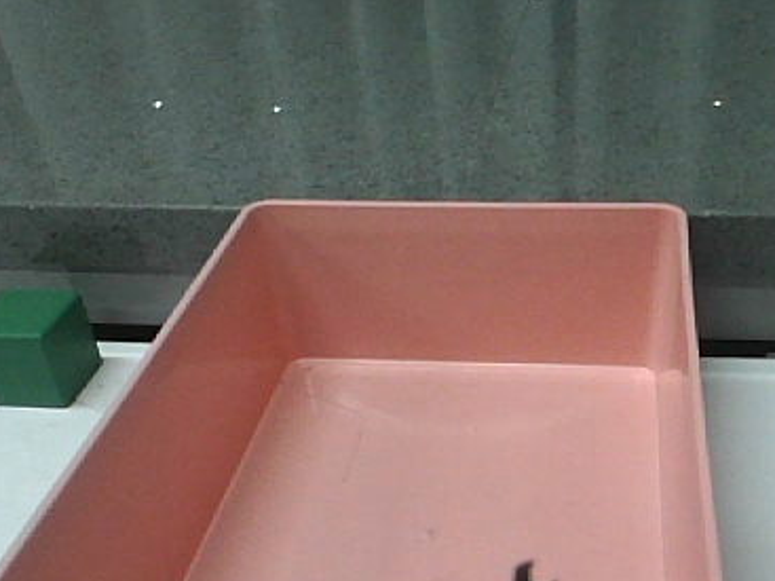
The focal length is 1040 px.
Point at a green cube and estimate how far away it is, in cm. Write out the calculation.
Pixel: (32, 343)
Edge pixels: (31, 290), (31, 404)
Apparent span = 404 - 290 = 114 px
Actual span ≈ 6.6 cm
Distance from the camera = focal length × actual span / apparent span = 1040 × 6.6 / 114 = 60.2 cm
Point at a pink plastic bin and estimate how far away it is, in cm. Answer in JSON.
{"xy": [393, 402], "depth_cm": 58.2}
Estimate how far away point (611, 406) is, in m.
0.57
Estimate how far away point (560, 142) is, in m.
0.65
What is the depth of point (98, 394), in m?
0.60
